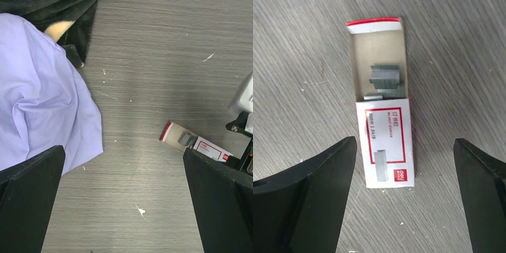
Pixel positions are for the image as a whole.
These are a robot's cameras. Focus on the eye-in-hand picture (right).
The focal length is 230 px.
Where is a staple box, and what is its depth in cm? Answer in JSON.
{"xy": [380, 104], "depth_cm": 16.3}
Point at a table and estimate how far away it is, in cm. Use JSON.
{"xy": [504, 42], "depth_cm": 15.8}
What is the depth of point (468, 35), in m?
0.159
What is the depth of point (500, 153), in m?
0.177
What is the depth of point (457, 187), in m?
0.186
